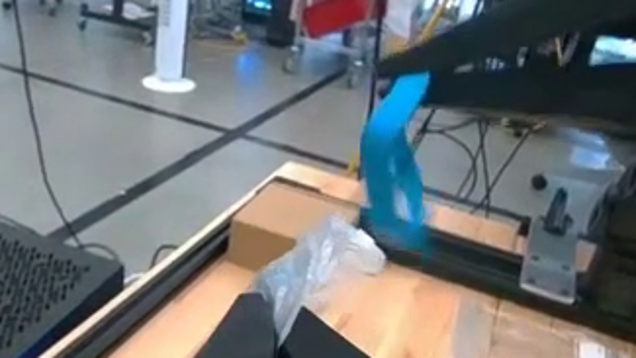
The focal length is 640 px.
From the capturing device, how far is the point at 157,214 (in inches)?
86.00

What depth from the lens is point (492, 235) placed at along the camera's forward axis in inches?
30.24

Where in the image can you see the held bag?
(331,259)

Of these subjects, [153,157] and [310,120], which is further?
[310,120]

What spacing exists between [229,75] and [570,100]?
3799 millimetres

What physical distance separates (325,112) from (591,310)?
288.6cm

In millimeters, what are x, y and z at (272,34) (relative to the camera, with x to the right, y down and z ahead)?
(-309, -939, 4200)

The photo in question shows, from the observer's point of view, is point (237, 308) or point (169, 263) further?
point (169, 263)

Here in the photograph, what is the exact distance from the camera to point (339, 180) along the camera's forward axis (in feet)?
2.811

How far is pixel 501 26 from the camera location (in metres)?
0.143

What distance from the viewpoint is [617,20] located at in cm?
13.8

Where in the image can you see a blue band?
(394, 153)

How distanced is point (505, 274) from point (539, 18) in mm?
580

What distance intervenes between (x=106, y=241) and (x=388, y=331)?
1566 mm

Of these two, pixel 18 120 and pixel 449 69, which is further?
pixel 18 120

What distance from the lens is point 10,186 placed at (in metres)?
2.155

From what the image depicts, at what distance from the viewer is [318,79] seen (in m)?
3.937

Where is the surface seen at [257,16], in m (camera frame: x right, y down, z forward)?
(-0.425, -1.093, 4.343)

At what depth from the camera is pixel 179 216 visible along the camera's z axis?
2.199m
